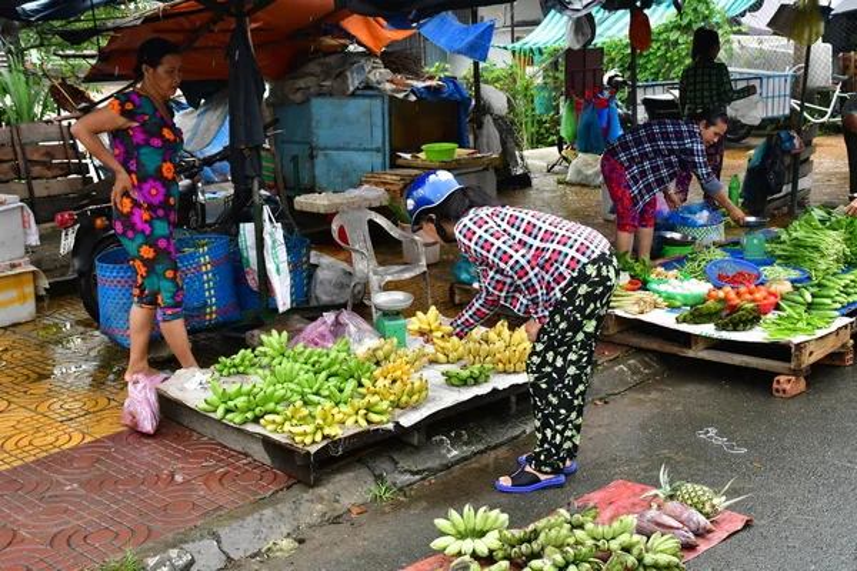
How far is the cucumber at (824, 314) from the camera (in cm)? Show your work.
Edges: (808, 314), (840, 314)
Physical size ≈ 22.8 cm
Size in pixels = 840 - 808 = 32 px
Focal length ≈ 920 px
Distance from the camera = focal length * physical size / size in pixels = 920 * 22.8 / 32 = 655.5 cm
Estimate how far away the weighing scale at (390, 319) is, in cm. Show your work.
Edges: (399, 290), (399, 347)
Physical size ≈ 38.2 cm
Size in pixels = 347 - 290 = 57 px
Distance from the camera = focal length * physical size / size in pixels = 920 * 38.2 / 57 = 616.6 cm
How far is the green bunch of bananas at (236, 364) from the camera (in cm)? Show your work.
Edges: (214, 365), (258, 361)
Physical size ≈ 27.4 cm
Size in pixels = sqrt((258 - 214)^2 + (365 - 361)^2) = 44 px
Distance from the camera = focal length * physical size / size in pixels = 920 * 27.4 / 44 = 572.9 cm
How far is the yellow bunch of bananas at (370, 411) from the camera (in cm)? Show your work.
Edges: (344, 415), (391, 407)
Physical size ≈ 25.5 cm
Size in pixels = sqrt((391 - 344)^2 + (415 - 407)^2) = 48 px
Distance from the camera = focal length * physical size / size in pixels = 920 * 25.5 / 48 = 488.8 cm
